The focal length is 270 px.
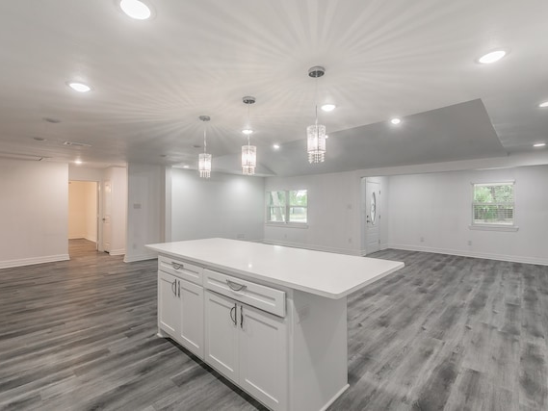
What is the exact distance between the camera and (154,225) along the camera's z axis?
702 cm

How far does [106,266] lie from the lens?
6.07 meters

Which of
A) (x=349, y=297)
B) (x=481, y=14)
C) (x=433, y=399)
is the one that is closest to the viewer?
(x=481, y=14)

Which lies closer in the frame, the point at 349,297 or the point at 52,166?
the point at 349,297

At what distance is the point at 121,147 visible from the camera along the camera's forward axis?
4.82m

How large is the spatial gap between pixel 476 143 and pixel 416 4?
4581 millimetres

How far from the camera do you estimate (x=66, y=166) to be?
6.68 meters

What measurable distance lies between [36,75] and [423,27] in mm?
2842

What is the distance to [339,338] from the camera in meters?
2.01

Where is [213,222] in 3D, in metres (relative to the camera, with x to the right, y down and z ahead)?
(-1.85, 0.53, 8.19)

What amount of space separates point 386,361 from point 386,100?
2.49 meters

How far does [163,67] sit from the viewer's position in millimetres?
2070

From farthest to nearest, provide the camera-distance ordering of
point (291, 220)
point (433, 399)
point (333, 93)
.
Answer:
point (291, 220)
point (333, 93)
point (433, 399)

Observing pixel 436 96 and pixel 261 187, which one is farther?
pixel 261 187

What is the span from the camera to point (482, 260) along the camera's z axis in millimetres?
6647

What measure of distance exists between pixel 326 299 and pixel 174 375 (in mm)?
1438

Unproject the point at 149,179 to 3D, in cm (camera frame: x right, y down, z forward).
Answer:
(-320, -67, 691)

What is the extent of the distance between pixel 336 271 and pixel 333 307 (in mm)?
293

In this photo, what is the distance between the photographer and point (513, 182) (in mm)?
6468

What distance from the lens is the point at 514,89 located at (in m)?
2.46

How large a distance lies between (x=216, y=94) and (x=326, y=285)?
2025mm

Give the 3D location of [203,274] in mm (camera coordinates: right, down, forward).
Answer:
(-599, 591, 2287)

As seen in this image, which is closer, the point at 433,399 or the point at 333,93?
the point at 433,399
